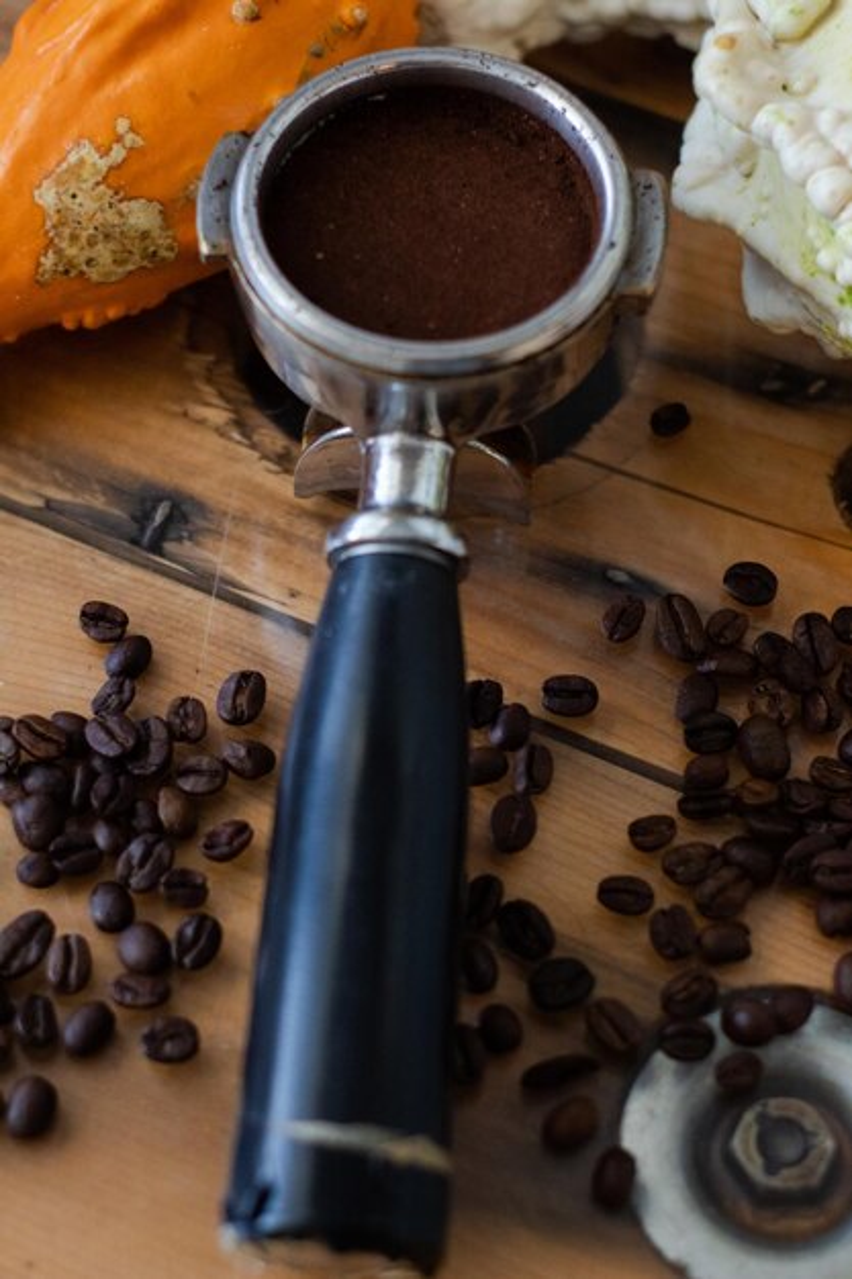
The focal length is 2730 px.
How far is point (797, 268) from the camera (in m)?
0.467
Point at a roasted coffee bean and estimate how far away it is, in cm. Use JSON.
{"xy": [558, 1071], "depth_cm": 43.1}
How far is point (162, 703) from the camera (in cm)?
46.8
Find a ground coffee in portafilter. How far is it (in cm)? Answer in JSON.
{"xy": [430, 213], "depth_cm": 45.0}
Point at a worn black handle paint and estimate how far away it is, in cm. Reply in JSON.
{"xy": [360, 930], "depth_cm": 39.3}
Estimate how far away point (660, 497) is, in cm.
49.4
